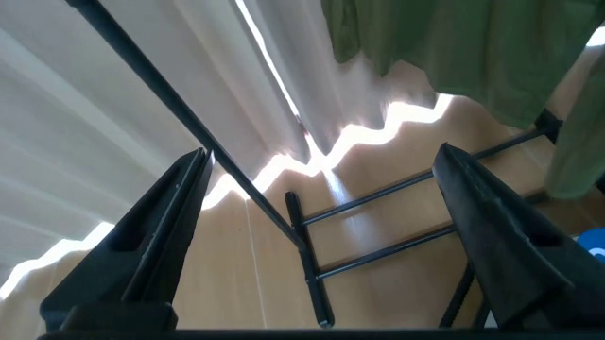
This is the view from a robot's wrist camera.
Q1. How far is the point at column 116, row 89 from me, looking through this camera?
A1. Roughly 0.614 m.

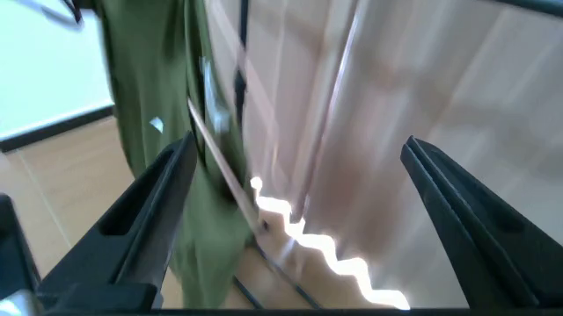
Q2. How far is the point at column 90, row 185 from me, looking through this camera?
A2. Roughly 1.454 m.

